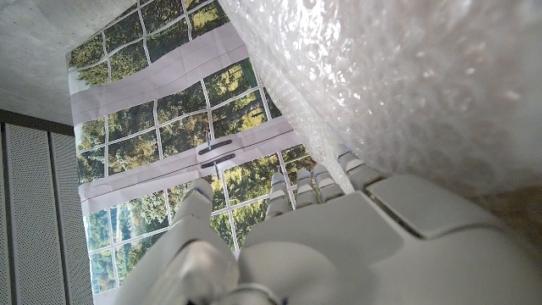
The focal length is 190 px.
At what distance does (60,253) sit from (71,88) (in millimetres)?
925

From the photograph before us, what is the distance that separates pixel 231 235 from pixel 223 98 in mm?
421

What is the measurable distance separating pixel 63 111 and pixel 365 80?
186.7cm

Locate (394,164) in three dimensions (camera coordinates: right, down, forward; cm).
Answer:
(7.3, 0.4, 10.8)

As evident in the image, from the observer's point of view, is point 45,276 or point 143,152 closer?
point 143,152

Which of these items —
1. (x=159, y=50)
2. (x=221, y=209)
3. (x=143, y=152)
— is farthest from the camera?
(x=159, y=50)

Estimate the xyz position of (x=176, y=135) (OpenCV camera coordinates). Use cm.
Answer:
(-31.8, -7.2, 66.5)

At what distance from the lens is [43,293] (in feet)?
3.239

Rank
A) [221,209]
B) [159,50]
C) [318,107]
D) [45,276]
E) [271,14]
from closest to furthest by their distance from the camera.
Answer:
[271,14] < [318,107] < [221,209] < [159,50] < [45,276]

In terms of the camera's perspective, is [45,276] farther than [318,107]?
Yes

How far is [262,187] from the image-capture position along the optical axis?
578mm

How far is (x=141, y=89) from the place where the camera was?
742mm

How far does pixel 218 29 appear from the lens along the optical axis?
702 millimetres

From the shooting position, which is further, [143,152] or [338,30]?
[143,152]

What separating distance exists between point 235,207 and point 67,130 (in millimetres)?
1644

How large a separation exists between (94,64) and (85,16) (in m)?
0.218

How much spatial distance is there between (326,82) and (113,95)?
93.3 cm

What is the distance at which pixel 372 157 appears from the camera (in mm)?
122

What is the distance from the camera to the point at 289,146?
0.589 metres

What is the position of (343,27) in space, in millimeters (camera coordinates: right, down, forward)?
(37, -58, 91)

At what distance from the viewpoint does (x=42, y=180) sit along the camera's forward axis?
1.177 m

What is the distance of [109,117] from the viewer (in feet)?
2.373

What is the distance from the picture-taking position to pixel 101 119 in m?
0.725
